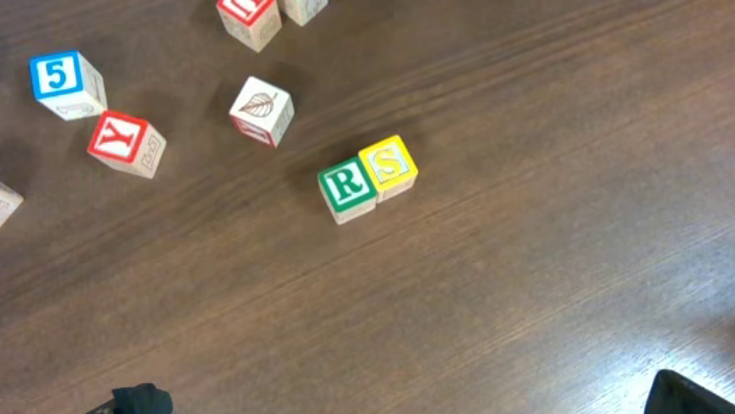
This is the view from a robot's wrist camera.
Between the blue-lettered cube at (66, 79) and the green-lettered cube at (345, 183), which would max() with key set to pixel x return, the blue-lettered cube at (66, 79) or the green-lettered cube at (345, 183)? -> the green-lettered cube
Viewing this photo on a small screen that starts at the top and scrolls down, which of the blue-lettered cube at (66, 79) or the green-lettered cube at (345, 183) comes into view first? -> the blue-lettered cube
Starting above the blue-lettered cube at (66, 79), does the gripper need to move right in the image to reach the yellow-faced cube at (389, 164)? -> yes
